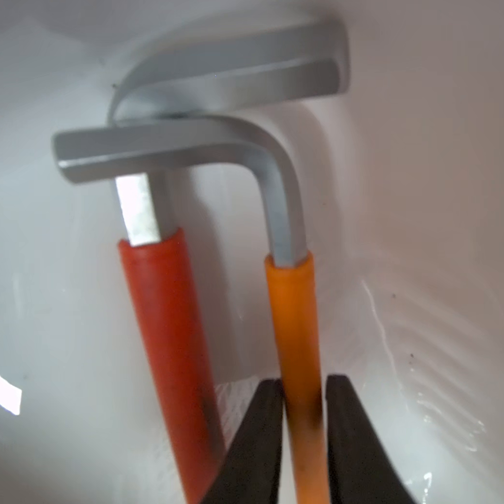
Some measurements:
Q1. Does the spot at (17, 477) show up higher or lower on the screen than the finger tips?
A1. Lower.

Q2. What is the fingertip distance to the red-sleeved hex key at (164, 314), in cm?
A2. 4.9 centimeters.

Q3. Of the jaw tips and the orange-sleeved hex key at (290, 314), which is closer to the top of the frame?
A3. The orange-sleeved hex key at (290, 314).

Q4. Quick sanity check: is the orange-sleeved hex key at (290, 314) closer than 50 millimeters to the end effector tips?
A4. Yes.

